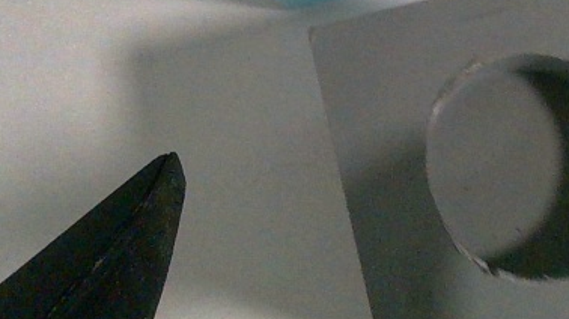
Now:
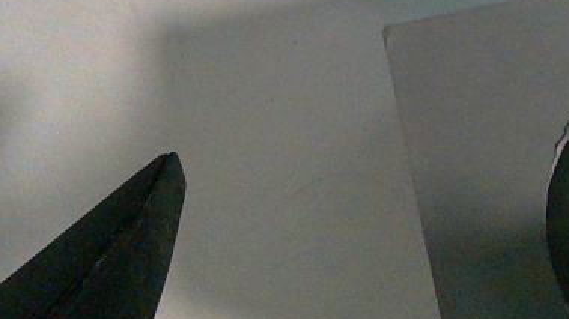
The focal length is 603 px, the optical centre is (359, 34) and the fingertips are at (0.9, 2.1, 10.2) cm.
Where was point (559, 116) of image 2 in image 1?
[434, 87]
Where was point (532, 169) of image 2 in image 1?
[416, 126]
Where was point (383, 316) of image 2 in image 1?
[325, 280]
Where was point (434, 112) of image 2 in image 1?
[344, 87]
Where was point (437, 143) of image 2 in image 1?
[348, 111]
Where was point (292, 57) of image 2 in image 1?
[245, 69]
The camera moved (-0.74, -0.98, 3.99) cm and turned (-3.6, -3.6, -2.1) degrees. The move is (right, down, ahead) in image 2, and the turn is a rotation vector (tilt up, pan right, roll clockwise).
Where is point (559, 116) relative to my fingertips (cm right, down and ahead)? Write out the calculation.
Match in image 1: (434, 87)
Lens distortion: small
Without the rotation = (434, 87) rotated by (3.6, 3.6, 2.1) degrees = (471, 53)
Parallax in x = 471 - 559 = -88 px
Pixels from centre = 471 - 359 = 112 px
Depth = (focal length * move right - pixels from centre * move ahead) / parallax = (603 * (-0.74) - 112 * 3.99) / (-88) = (-446.22 - 446.88) / (-88) = -893.1 / (-88) = 10.1 cm
Right of the camera = (x - centre x) * depth / focal length = (559 - 359) * 10.1 / 603 = 3.3 cm
Down from the camera = (y - centre y) * depth / focal length = (116 - 34) * 10.1 / 603 = 1.4 cm
From the fingertips = (right, down, depth) - fingertips = (3.3, 1.4, 10.1) - (0.9, 2.1, 10.2) = (2.4, -0.7, -0.1) cm
If I closed now, would that point be between the fingertips? maybe
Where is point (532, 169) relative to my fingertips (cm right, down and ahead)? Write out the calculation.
Match in image 1: (416, 126)
Lens distortion: small
Without the rotation = (416, 126) rotated by (3.6, 3.6, 2.1) degrees = (451, 91)
Parallax in x = 451 - 532 = -81 px
Pixels from centre = 451 - 359 = 92 px
Depth = (focal length * move right - pixels from centre * move ahead) / parallax = (603 * (-0.74) - 92 * 3.99) / (-81) = (-446.22 - 367.08) / (-81) = -813.3 / (-81) = 10.0 cm
Right of the camera = (x - centre x) * depth / focal length = (532 - 359) * 10.0 / 603 = 2.9 cm
Down from the camera = (y - centre y) * depth / focal length = (169 - 34) * 10.0 / 603 = 2.2 cm
From the fingertips = (right, down, depth) - fingertips = (2.9, 2.2, 10.0) - (0.9, 2.1, 10.2) = (2.0, 0.1, -0.2) cm
If I closed now, would that point be between the fingertips? yes
